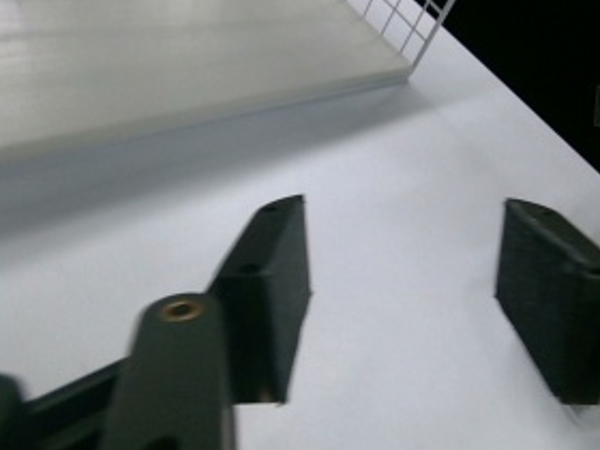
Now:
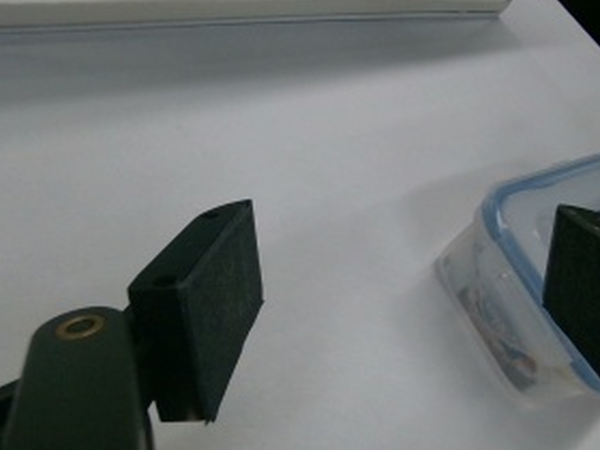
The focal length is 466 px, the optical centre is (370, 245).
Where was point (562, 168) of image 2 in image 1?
moved
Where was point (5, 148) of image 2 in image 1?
out of view
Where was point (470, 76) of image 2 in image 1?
[380, 149]
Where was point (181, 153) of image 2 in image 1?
[62, 298]
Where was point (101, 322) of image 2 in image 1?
on the gripper
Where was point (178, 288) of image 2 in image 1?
on the gripper
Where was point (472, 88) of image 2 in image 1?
[382, 163]
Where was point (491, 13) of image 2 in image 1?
[399, 78]
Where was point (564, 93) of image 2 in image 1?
[478, 148]
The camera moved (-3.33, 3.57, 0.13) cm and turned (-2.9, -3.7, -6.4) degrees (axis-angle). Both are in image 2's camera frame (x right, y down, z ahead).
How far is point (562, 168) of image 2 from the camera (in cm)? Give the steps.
Same point in image 1: it moved, so can't triangulate
Estimated depth ≈ 21.0 cm
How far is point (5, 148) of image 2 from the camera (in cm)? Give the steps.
Same point in image 1: out of view, so can't triangulate
Estimated depth ≈ 15.6 cm
